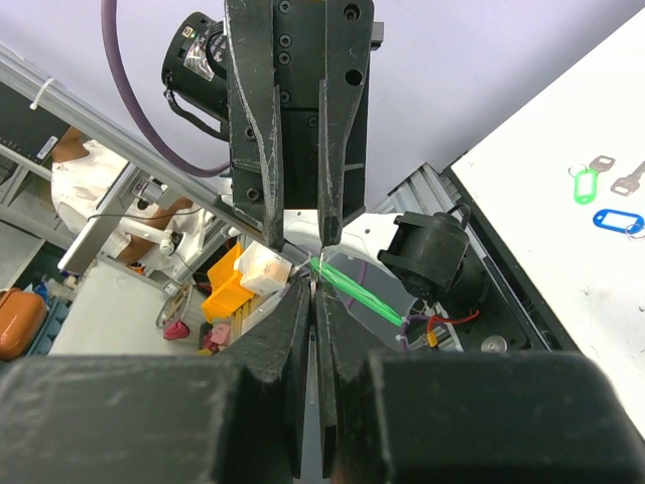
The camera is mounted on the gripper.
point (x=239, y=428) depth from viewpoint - 4.0 cm
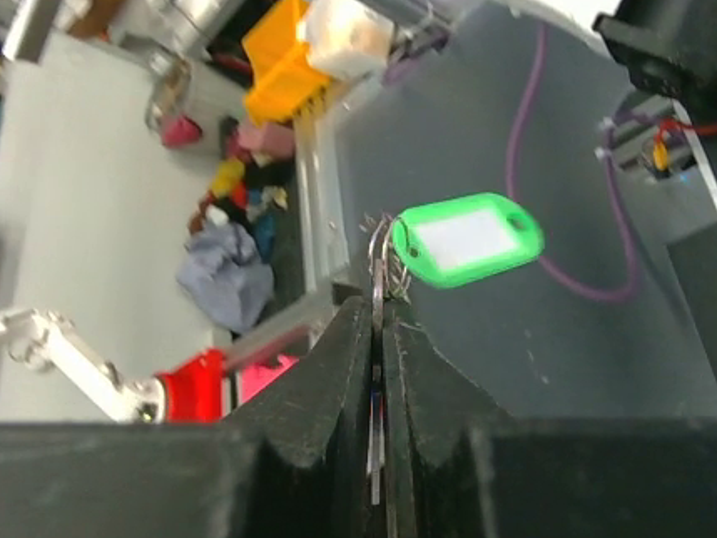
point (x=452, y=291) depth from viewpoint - 65.9 cm
